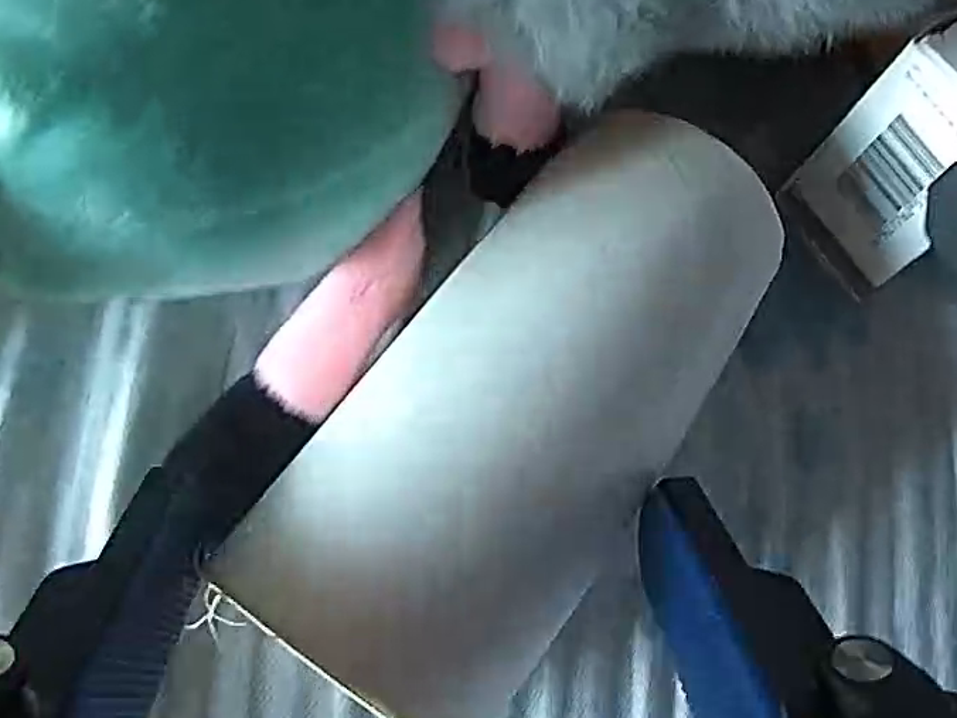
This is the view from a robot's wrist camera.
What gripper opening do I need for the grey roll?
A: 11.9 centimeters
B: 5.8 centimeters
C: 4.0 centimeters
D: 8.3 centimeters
C
